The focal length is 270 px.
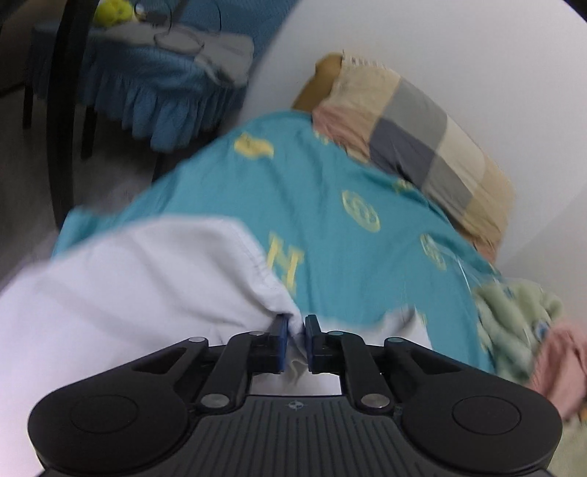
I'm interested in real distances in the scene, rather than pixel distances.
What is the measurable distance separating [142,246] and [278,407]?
0.141 m

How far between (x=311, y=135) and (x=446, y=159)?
373 mm

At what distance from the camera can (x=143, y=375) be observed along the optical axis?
6.7cm

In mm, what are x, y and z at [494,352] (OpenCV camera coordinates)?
(401, 191, 425)

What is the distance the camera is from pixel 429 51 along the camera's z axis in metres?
0.615

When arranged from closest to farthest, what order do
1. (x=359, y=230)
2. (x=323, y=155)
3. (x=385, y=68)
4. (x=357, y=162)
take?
(x=359, y=230)
(x=323, y=155)
(x=357, y=162)
(x=385, y=68)

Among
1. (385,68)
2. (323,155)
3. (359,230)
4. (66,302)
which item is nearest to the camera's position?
(66,302)

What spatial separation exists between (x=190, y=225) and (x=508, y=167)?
3.561 ft

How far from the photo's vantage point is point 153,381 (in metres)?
0.065

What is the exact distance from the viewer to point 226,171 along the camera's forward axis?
312 mm

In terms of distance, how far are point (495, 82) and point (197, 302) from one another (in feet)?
3.459

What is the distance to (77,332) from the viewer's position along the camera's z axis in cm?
11.9

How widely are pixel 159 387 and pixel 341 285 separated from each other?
0.234m

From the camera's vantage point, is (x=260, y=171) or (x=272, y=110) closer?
(x=260, y=171)

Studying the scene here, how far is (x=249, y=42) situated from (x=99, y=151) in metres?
0.612

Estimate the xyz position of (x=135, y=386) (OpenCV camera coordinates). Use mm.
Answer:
(-45, 36, 61)

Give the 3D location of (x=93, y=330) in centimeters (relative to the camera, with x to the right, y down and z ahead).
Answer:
(-11.9, 4.3, 12.5)

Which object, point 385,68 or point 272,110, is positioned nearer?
point 385,68

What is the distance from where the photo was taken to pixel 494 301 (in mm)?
473

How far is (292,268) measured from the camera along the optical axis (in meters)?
0.264

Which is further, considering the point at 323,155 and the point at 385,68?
the point at 385,68

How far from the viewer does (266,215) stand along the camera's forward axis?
29.1cm

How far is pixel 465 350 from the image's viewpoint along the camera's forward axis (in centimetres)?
33.7
